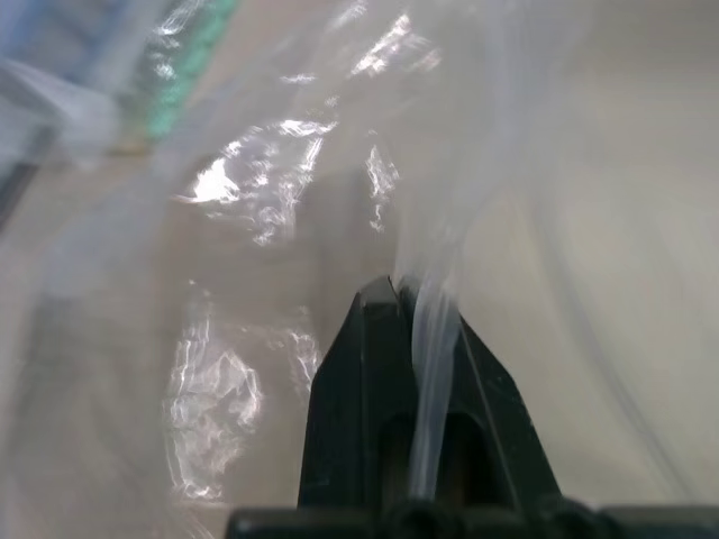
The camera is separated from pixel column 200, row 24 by 15.9 inches.
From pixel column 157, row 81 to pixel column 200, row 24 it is 2.8 inches.
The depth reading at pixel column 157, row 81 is 15.1 inches.
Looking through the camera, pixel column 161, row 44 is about 15.0 inches away.
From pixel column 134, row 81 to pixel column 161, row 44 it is 1.7 inches.
